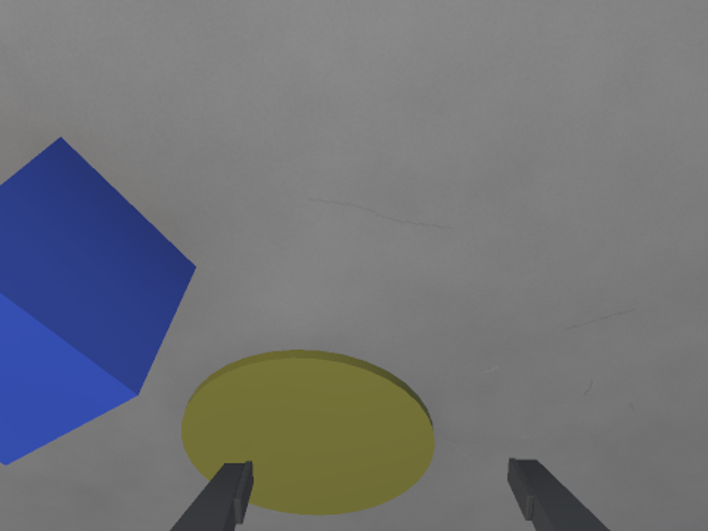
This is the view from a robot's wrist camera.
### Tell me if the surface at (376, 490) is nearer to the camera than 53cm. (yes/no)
Yes.

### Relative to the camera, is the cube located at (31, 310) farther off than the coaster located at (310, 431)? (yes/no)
No.

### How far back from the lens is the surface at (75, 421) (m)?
I'd estimate 0.128m.

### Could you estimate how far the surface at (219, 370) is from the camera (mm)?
Around 189mm.

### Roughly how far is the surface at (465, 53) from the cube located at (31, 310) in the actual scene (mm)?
~111mm

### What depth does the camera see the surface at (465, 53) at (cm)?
The depth is 12.5cm.

